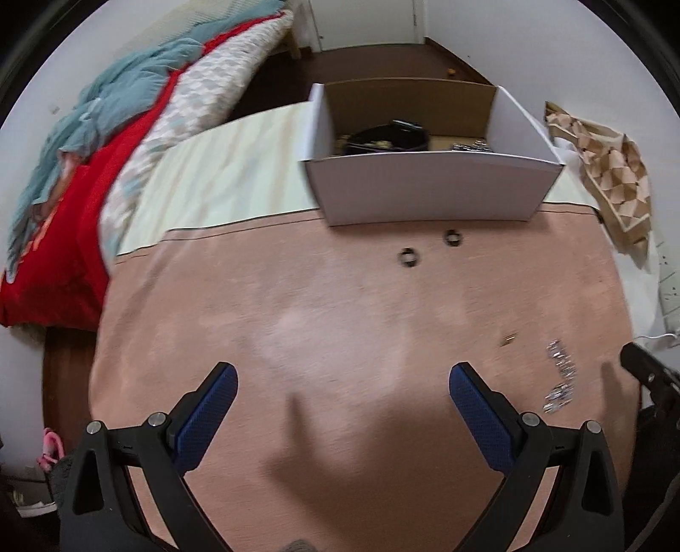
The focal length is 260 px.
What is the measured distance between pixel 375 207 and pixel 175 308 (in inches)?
7.43

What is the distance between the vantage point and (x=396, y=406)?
5.86 inches

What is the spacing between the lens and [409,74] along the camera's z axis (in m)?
1.109

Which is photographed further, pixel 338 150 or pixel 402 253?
pixel 338 150

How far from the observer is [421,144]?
20.4 centimetres

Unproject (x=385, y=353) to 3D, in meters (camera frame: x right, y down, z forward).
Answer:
(0.028, 0.042, 0.163)

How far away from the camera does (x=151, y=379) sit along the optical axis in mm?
176

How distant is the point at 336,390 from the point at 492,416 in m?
0.106

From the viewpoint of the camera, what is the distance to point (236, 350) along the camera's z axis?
0.582 feet

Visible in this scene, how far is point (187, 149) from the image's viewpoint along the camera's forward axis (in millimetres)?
302

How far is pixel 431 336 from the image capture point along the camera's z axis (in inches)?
6.37

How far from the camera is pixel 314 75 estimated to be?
123.1 cm

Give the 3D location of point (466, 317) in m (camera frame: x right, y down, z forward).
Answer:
(0.085, 0.020, 0.163)

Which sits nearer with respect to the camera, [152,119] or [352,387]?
[352,387]

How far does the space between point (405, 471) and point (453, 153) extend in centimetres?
19.6

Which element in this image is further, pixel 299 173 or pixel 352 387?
pixel 299 173

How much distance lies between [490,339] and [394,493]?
12.1 cm
